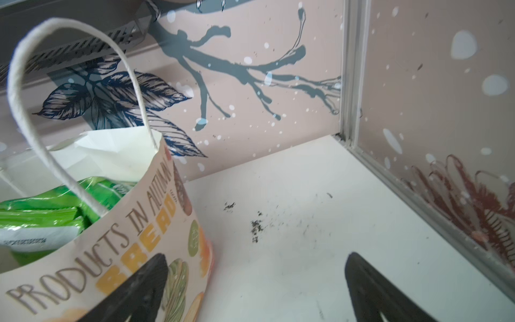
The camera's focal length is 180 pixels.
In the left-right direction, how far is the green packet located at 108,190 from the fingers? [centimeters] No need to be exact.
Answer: 13 cm to the left.
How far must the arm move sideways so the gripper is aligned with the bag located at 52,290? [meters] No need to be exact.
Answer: 0.11 m to the left.
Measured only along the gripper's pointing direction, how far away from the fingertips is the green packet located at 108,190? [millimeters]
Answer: 75 mm.
